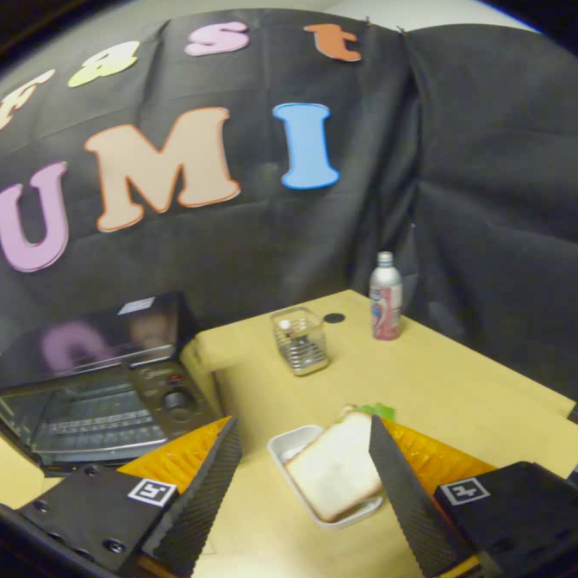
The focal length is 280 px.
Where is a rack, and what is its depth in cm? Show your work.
Location: (301, 340)
Edge pixels: (278, 345), (325, 336)
Size in pixels = sqrt((325 - 278)^2 + (345 - 336)^2) = 48 px
True size: about 8.1 cm
Depth = focal length * true size / size in pixels = 280 * 8.1 / 48 = 47.2 cm
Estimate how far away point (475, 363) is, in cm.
44.2
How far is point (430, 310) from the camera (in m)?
1.04
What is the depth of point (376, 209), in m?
0.82
